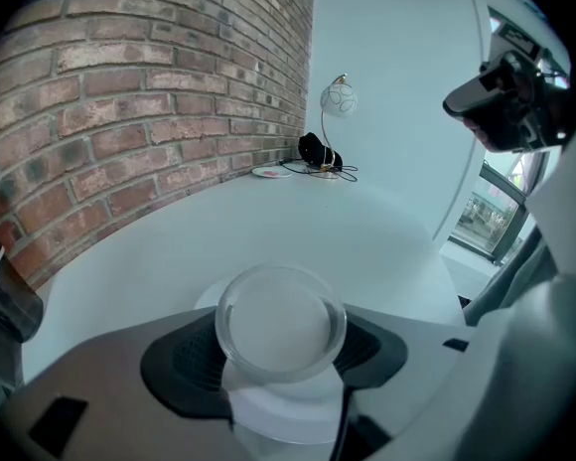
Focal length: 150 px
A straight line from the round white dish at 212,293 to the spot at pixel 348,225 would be 0.272 meters long.
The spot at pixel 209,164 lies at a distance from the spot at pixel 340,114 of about 0.468 meters.
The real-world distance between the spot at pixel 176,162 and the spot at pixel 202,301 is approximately 0.339 meters.
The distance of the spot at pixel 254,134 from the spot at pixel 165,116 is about 0.337 meters.
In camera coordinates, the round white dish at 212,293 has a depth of 0.128 meters.
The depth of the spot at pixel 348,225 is 0.300 meters.
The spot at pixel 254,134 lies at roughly 0.502 meters from the camera.
